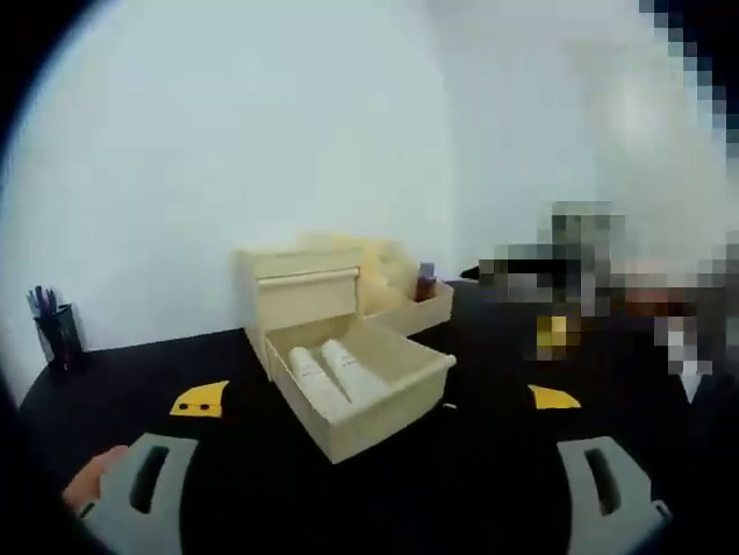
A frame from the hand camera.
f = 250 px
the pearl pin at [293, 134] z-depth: Not in the image.
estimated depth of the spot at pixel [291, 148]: 42.5 cm.
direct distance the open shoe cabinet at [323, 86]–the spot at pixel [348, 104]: Not found.
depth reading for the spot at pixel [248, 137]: 36.5 cm.
